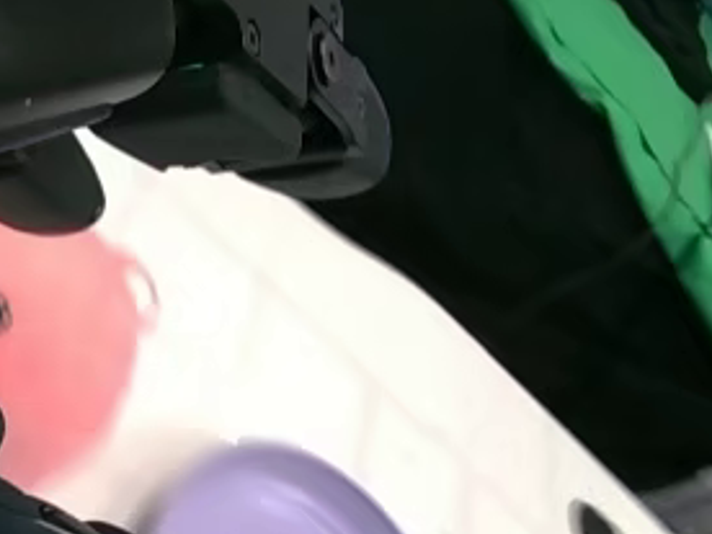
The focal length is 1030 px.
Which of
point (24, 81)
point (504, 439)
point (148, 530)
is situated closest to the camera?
point (24, 81)

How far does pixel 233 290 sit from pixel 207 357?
0.179 feet

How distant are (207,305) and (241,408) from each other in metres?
0.06

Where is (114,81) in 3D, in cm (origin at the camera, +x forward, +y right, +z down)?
(8.7, -2.1, -1.6)

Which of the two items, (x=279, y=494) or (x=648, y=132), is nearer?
(x=279, y=494)

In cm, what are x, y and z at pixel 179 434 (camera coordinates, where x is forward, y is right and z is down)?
(45.1, -7.9, 7.5)

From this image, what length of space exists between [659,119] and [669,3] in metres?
0.28

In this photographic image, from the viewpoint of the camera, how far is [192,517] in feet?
1.38

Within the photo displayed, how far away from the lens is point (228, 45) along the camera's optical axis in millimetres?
124

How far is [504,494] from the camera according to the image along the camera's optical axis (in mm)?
661

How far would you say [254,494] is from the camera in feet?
1.50

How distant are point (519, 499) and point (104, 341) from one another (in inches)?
16.54

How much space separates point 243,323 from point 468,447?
197 millimetres

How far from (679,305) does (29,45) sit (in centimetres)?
98.3

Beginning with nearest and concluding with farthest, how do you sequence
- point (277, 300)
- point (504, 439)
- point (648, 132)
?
point (277, 300) < point (504, 439) < point (648, 132)

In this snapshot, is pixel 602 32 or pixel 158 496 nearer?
pixel 158 496

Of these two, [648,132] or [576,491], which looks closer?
[576,491]

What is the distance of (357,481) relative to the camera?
1.782ft

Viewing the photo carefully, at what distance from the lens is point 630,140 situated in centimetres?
93.2

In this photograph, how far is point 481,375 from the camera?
718 millimetres

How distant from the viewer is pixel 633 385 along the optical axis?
41.59 inches

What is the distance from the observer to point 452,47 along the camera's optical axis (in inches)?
35.00

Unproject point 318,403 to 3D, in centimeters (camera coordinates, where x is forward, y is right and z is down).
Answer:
(54.9, -2.1, 7.4)
